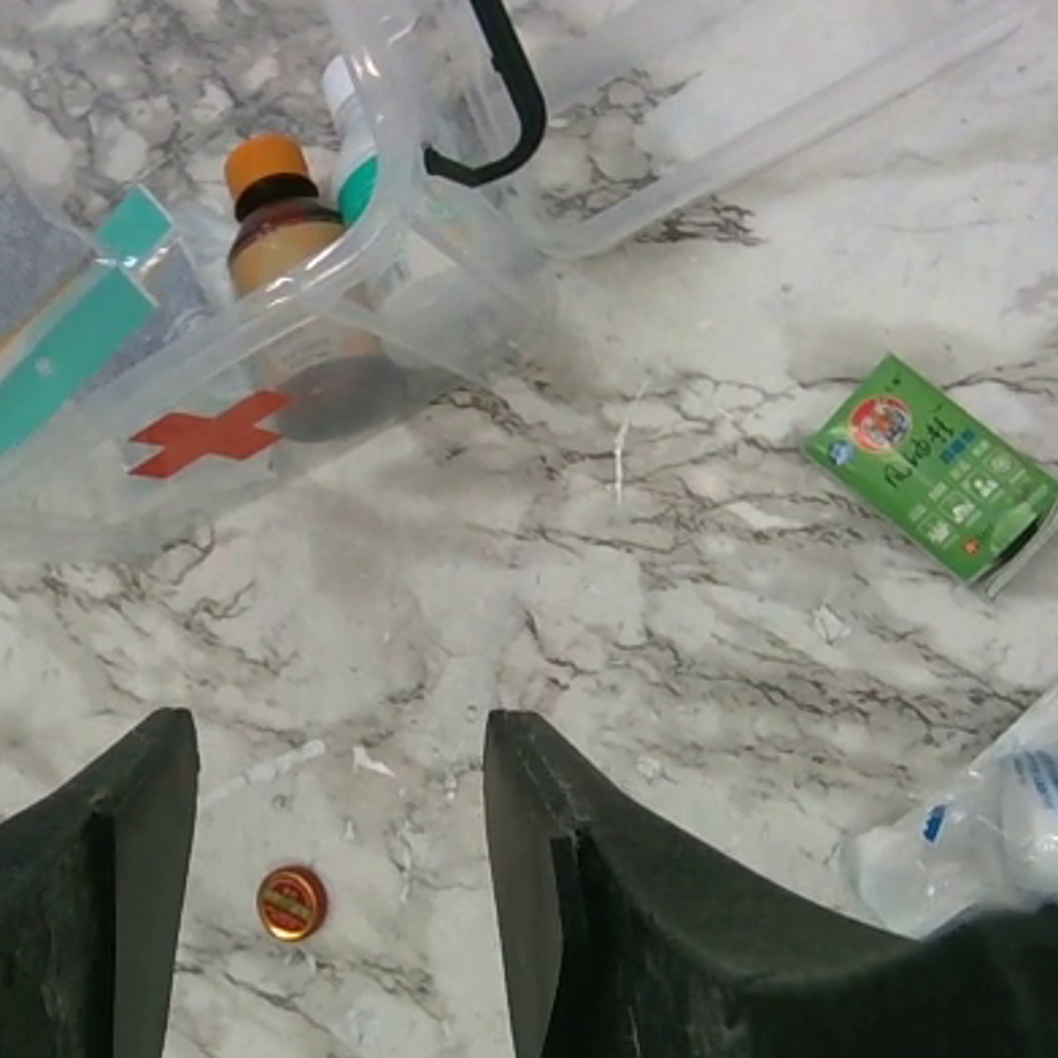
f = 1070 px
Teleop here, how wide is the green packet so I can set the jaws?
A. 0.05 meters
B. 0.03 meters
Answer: B.
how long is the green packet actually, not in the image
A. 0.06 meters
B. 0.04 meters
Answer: A.
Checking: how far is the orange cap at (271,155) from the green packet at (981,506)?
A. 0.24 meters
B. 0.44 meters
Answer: A.
